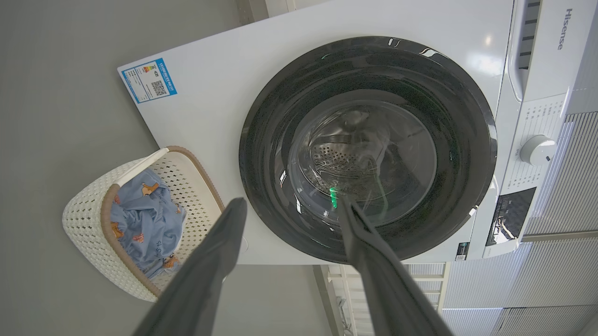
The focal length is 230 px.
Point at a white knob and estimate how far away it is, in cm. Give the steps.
Location: (537, 149)
Opposite edges: (531, 164), (545, 136)
Span in the image = √((545 - 531)² + (164 - 136)²) = 31 px
Real span ≈ 5.2 cm
Depth = focal length × real span / span in the image = 230 × 5.2 / 31 = 38.6 cm
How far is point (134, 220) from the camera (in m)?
0.378
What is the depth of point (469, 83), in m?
0.318
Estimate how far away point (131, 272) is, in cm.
32.3
